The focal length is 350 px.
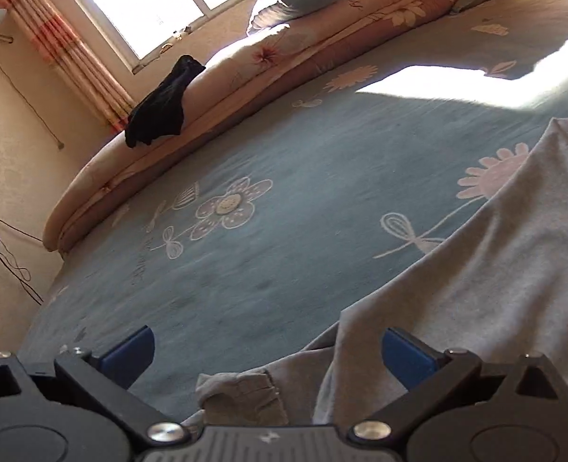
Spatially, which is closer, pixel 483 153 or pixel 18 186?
pixel 483 153

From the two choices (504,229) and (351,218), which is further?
(351,218)

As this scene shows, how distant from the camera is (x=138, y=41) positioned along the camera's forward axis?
230.3cm

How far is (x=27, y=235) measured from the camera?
5.152 ft

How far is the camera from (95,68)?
2.11 metres

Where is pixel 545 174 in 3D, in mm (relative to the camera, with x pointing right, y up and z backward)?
(282, 64, -297)

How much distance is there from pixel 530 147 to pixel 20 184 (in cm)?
231.1

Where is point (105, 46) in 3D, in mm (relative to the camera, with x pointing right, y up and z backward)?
(-1341, 1431, -2157)

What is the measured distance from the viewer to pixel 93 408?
0.219 ft

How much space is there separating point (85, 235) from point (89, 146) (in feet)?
5.29

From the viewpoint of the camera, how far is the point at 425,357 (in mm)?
101

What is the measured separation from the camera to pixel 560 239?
0.24m

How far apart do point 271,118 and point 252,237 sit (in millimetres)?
494

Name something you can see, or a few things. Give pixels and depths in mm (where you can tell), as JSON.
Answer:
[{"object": "cuff", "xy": [244, 391]}, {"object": "blue bedsheet", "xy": [272, 220], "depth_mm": 523}]

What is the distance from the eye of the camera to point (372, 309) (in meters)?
0.30

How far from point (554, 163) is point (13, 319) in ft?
6.17

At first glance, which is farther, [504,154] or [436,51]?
[436,51]

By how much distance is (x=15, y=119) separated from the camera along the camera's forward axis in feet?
5.89
